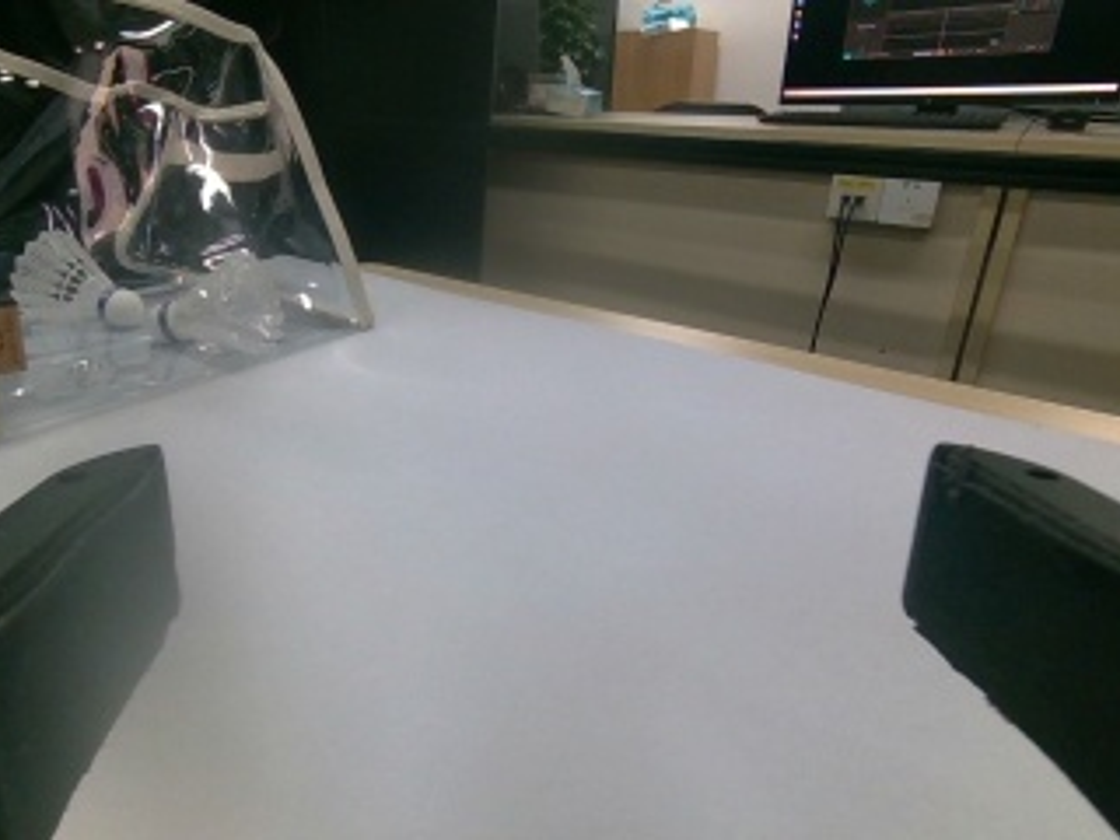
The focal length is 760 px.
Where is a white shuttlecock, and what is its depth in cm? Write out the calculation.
Location: (68, 288)
Edges: (76, 320), (82, 246)
Size in the image = √((82 − 76)² + (320 − 246)²) = 74 px
Real size ≈ 3.7 cm
Depth = focal length × real size ÷ size in the image = 760 × 3.7 ÷ 74 = 38.0 cm
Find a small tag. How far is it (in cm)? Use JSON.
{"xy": [1, 316], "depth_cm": 34.3}
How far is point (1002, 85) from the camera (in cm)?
117.3
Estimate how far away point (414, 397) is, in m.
0.41
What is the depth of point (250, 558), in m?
0.27
